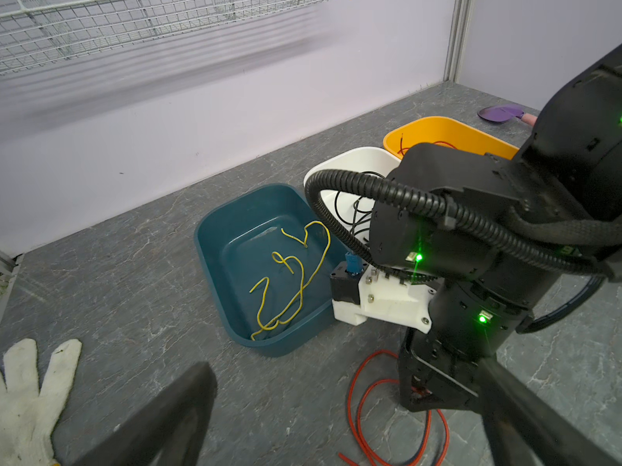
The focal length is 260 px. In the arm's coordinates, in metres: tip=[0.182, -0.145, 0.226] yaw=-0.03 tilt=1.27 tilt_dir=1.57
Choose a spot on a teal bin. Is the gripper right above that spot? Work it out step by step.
Teal bin: at (239, 235)
Going straight down, the gripper lands: below the image
Offset right in the image ≈ -0.185 m
Offset up in the image ≈ 0.286 m
Image right, in the arm's axes = (cos(yaw), sin(yaw)) = (cos(-0.03), sin(-0.03)) = (1.000, -0.030)
Image up, in the arm's axes = (-sin(yaw), cos(yaw)) = (0.030, 1.000)
Move = offset right · image right + offset up · image up = -0.185 · (1.000, -0.030) + 0.286 · (0.030, 1.000) = (-0.176, 0.292) m
Target = tip + move = (0.182, -0.145) + (-0.176, 0.292) = (0.006, 0.147) m
Length of the move = √((-0.176)² + 0.292²) = 0.341 m
Lined up (within 0.02 m)? 0.341 ≥ 0.02, so no
